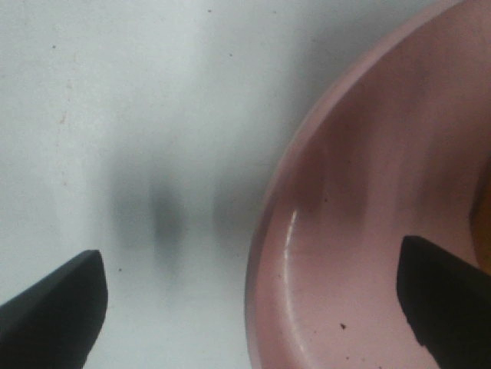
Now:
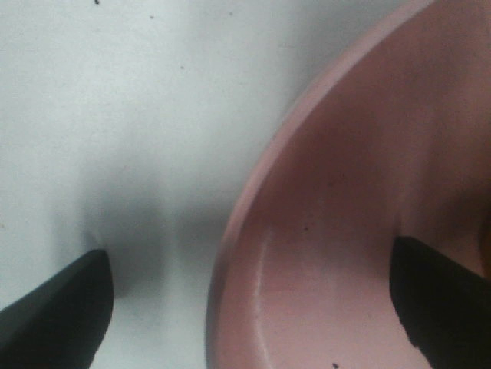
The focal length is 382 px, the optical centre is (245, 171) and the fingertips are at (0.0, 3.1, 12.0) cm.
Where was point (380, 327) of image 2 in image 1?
[381, 292]
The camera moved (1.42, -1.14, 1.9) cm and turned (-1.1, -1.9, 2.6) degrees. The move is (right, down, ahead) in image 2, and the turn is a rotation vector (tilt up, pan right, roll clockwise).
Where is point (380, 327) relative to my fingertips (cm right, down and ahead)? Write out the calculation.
In image 1: (381, 292)
Lens distortion: small
Corrected for the turn = (381, 292) rotated by (1.1, 1.9, -2.6) degrees = (400, 279)
Shift in y = 279 - 327 = -48 px
Pixels from centre = 279 - 171 = 108 px
Depth = (focal length · move down - pixels from centre · move ahead) / shift = (382 · (-1.14) - 108 · 1.9) / (-48) = (-435.48 - 205.2) / (-48) = -640.68 / (-48) = 13.3 cm
Right of the camera = (x - centre x) · depth / focal length = (380 - 245) · 13.3 / 382 = 4.7 cm
Down from the camera = (y - centre y) · depth / focal length = (327 - 171) · 13.3 / 382 = 5.4 cm
From the fingertips = (right, down, depth) - fingertips = (4.7, 5.4, 13.3) - (0.0, 3.1, 12.0) = (4.7, 2.3, 1.3) cm
Between the fingers? no
